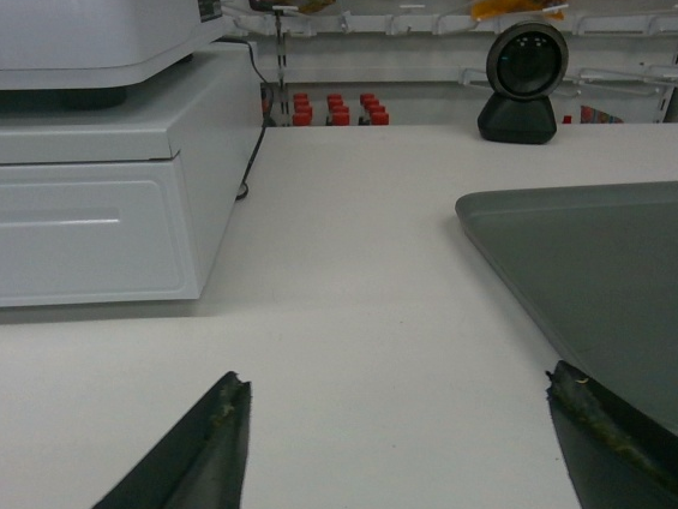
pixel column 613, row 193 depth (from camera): 41.7 cm
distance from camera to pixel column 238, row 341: 26.4 cm
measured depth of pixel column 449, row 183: 48.2 cm
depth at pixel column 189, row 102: 28.0 cm
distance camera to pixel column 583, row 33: 103.0 cm
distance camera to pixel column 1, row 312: 28.6 cm
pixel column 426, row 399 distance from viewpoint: 22.6 cm
